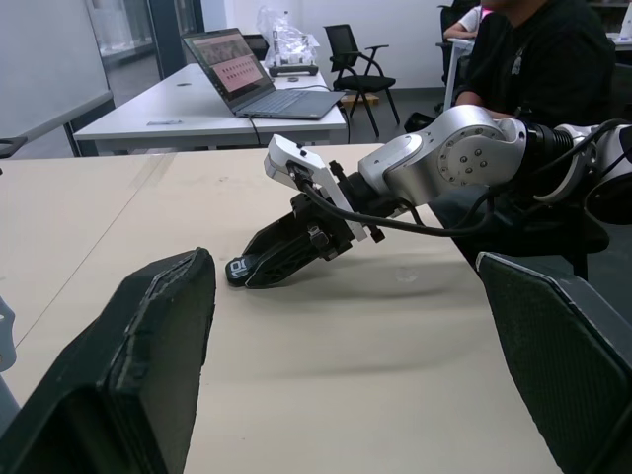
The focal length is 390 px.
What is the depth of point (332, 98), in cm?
113.3
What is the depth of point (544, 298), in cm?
7.4
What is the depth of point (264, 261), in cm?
33.8
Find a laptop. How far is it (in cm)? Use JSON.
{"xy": [248, 74], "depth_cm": 115.1}
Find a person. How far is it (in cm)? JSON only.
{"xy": [543, 59], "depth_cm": 88.9}
